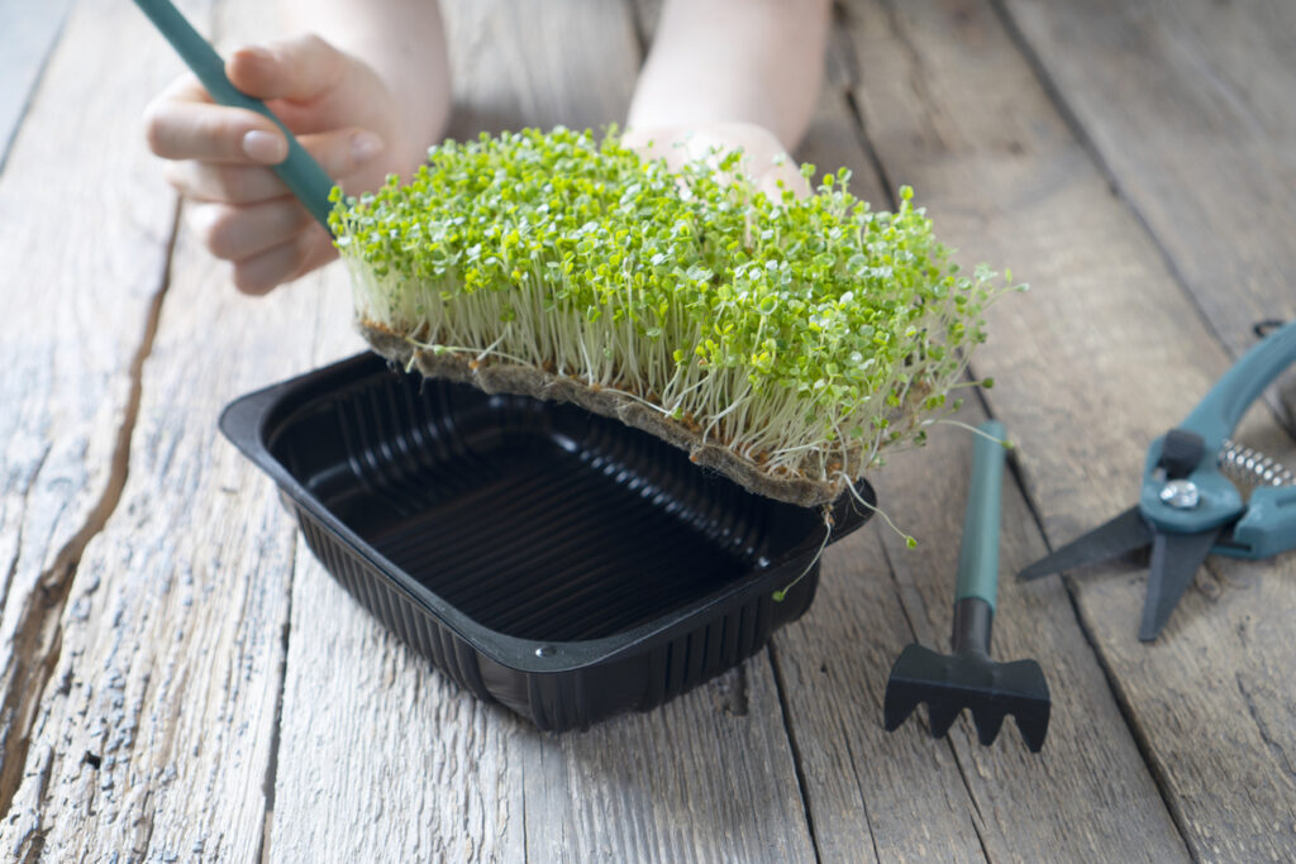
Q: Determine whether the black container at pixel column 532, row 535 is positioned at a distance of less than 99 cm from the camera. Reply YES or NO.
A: YES.
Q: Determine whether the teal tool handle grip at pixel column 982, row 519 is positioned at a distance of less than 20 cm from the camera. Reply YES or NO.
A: NO.
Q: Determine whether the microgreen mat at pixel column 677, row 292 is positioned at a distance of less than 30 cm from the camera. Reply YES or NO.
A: NO.
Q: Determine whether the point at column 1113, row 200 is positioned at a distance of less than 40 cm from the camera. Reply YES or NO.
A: NO.
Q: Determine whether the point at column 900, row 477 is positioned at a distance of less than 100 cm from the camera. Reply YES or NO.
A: YES.
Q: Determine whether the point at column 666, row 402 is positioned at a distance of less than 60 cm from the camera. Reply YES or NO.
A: YES.
